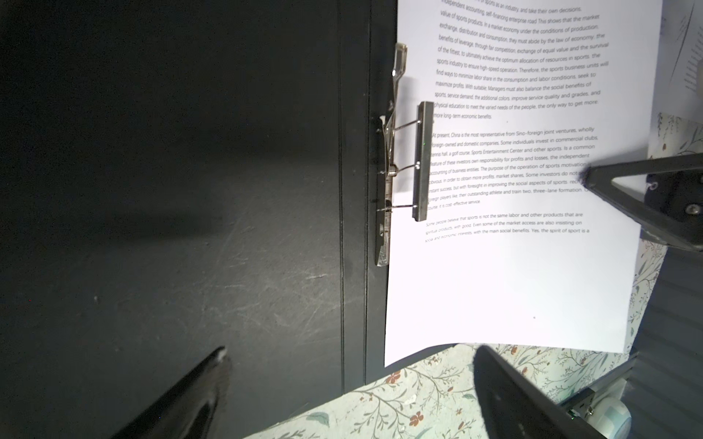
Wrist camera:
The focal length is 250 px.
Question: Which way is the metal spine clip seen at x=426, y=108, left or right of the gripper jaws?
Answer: Right

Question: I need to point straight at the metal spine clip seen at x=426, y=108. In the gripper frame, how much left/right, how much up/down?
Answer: 0.046 metres right / 0.077 metres up

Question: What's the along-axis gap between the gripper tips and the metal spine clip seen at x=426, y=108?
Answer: About 0.098 metres

